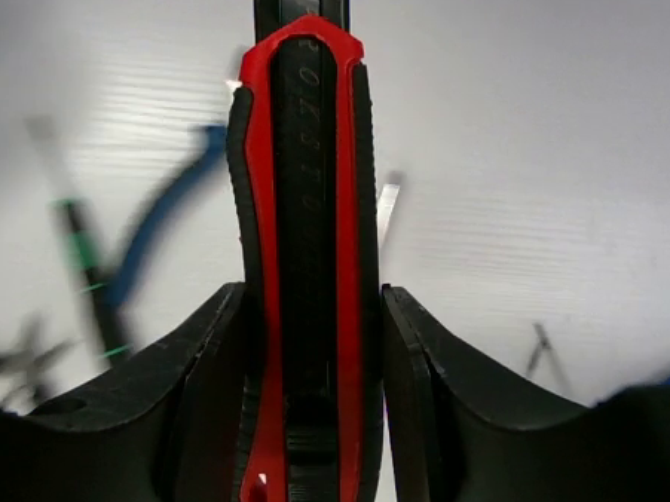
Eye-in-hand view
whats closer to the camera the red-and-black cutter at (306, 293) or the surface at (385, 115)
red-and-black cutter at (306, 293)

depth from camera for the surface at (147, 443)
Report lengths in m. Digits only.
0.065

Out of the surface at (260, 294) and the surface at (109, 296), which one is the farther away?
surface at (109, 296)

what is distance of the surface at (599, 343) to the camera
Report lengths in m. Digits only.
0.293

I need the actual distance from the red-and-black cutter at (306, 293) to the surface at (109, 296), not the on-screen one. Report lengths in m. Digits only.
0.202

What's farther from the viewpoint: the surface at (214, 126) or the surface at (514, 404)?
surface at (214, 126)

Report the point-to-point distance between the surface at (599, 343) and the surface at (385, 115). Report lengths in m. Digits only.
0.154

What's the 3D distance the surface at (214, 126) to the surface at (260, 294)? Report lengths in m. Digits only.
0.189

